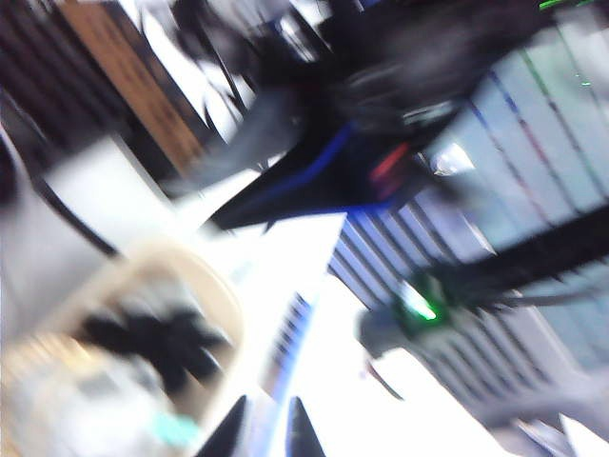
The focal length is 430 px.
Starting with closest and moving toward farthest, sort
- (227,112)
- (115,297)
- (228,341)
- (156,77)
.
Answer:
(115,297), (228,341), (156,77), (227,112)

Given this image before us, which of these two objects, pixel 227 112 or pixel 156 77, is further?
pixel 227 112

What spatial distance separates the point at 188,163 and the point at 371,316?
28.1 centimetres

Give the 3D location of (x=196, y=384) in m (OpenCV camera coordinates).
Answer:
(-0.081, 0.108, 0.303)

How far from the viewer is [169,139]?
392mm

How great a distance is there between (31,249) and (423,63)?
0.885 ft

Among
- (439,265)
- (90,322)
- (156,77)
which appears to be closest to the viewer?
(90,322)

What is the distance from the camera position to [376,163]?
0.188 meters

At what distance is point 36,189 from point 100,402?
18.9 centimetres

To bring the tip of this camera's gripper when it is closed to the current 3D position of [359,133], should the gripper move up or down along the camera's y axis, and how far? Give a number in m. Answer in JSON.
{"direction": "up", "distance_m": 0.078}

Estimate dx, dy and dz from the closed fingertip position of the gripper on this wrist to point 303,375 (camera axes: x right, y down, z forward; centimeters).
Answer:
(0.0, 11.0, 34.4)

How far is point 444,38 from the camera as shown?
0.183 metres

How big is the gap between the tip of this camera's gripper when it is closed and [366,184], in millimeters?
120

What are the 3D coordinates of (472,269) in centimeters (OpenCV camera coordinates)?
(16.6, 4.2, 44.9)

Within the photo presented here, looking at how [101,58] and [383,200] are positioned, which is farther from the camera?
[101,58]

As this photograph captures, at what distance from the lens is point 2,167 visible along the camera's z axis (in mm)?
266

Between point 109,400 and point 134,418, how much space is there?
0.015m

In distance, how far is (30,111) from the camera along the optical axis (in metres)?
0.296

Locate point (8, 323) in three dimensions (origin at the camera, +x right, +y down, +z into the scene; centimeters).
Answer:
(-18.3, 5.6, 26.0)

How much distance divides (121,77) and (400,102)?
29.2 centimetres

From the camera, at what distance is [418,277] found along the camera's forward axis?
0.477 metres

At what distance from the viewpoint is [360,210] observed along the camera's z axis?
199mm

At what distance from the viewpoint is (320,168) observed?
0.191 meters

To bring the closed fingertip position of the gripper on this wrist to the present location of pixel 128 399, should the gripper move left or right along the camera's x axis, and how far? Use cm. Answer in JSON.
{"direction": "left", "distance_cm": 7.3}

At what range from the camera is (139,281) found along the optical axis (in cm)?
33.4

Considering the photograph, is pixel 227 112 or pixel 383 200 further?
pixel 227 112

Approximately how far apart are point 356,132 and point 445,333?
36.2 centimetres
